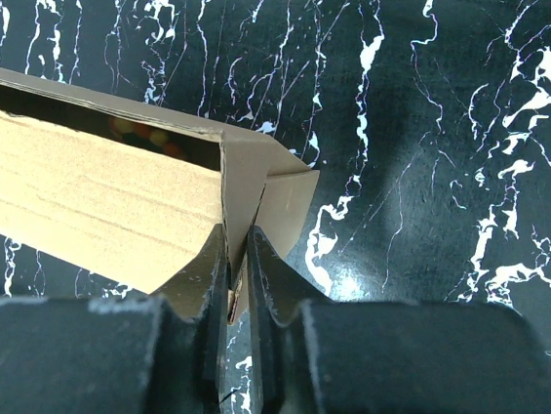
the cardboard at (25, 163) depth along approach from the jaw tips	3.9 cm
L/R offset from the jaws to the cardboard	9.8 cm to the left
